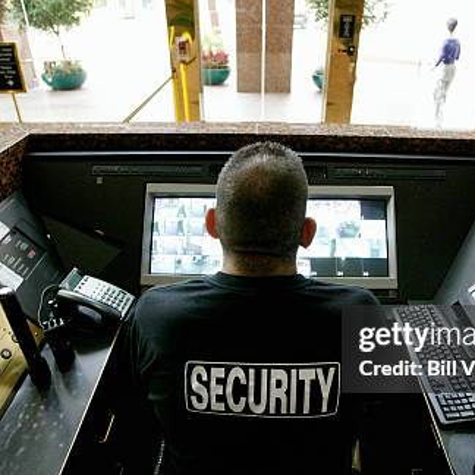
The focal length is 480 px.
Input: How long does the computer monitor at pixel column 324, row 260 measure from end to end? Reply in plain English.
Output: Around 0.79 metres long.
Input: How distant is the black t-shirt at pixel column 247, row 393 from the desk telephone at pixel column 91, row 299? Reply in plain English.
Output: Around 0.57 metres.
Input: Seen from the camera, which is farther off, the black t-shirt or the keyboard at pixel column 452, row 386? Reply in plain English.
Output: The keyboard, by depth.
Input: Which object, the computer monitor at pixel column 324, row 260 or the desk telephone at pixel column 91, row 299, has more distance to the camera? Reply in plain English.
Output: Farther: the computer monitor
